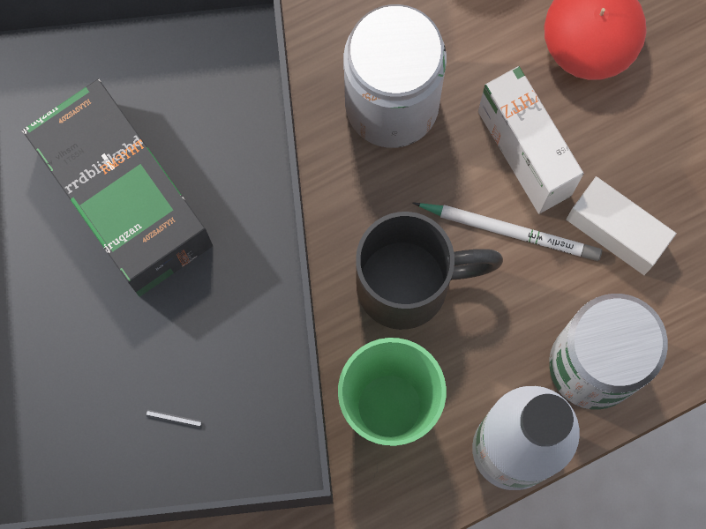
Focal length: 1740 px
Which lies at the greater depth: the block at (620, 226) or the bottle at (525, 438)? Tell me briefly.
Farther: the block
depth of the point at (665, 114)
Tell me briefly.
Looks like 4.3 feet.
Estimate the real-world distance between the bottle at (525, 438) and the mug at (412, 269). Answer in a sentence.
I'd say 0.8 feet.
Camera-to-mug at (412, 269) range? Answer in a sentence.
I'd say 4.2 feet.
